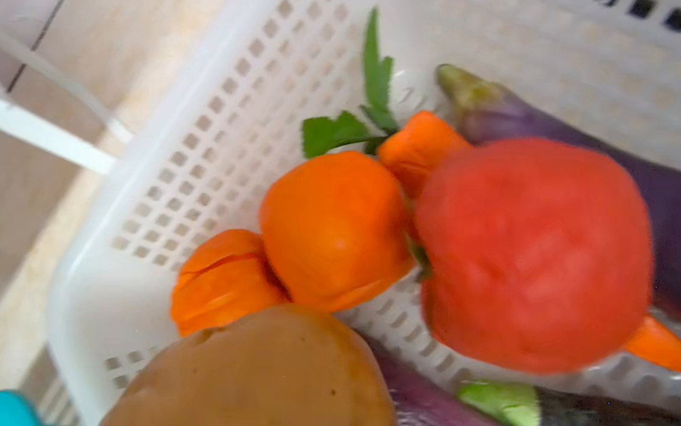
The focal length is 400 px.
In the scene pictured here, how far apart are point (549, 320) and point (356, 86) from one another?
157 millimetres

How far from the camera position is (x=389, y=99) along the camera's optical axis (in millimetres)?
244

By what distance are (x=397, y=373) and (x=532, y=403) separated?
0.053m

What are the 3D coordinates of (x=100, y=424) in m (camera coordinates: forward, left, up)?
(0.067, 0.046, -0.038)

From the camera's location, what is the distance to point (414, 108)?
0.828ft

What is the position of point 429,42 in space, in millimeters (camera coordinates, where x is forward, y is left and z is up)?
(239, -44, 86)

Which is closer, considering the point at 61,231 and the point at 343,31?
the point at 343,31

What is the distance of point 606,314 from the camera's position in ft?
0.412

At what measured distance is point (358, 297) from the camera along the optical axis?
0.186 metres

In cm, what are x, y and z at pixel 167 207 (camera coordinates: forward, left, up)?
(19.7, 9.1, 0.3)

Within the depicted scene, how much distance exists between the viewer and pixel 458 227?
128mm

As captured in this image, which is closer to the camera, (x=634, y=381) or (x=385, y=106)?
(x=634, y=381)

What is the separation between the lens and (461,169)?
0.135m

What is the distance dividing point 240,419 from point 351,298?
0.120m

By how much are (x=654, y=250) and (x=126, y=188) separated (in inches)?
8.28

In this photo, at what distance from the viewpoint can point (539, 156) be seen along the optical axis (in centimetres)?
13.1

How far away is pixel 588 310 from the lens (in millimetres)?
124

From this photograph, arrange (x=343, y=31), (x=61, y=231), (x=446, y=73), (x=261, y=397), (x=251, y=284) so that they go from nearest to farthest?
(x=261, y=397)
(x=251, y=284)
(x=343, y=31)
(x=446, y=73)
(x=61, y=231)

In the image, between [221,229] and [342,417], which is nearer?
[342,417]

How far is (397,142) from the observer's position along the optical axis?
21.3 cm

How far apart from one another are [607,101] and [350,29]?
0.114 m

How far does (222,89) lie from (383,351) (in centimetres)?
15.0

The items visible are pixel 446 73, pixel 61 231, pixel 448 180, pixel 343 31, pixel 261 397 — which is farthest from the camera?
pixel 61 231
